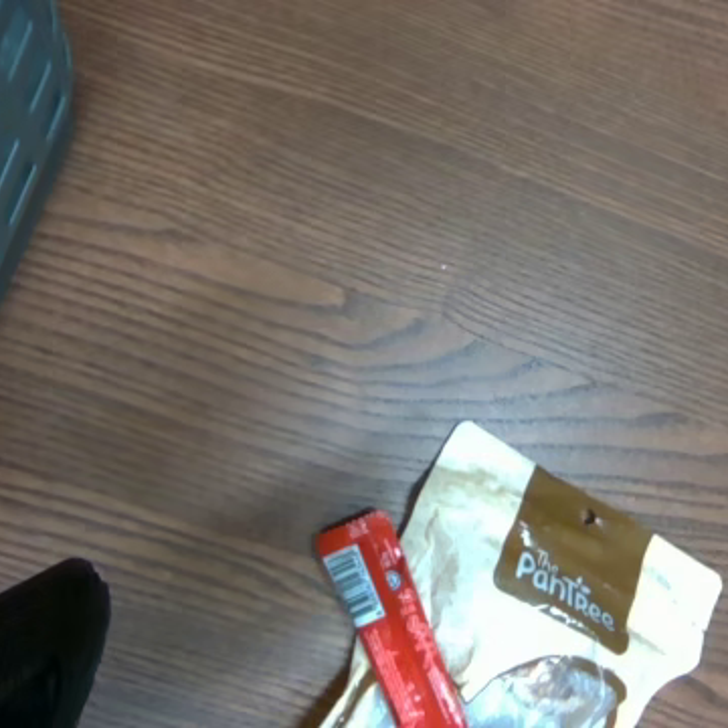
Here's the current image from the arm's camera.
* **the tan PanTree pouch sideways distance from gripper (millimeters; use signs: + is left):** -55
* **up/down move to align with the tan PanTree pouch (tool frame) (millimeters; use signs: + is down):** +148
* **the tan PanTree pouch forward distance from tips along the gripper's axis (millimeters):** 142
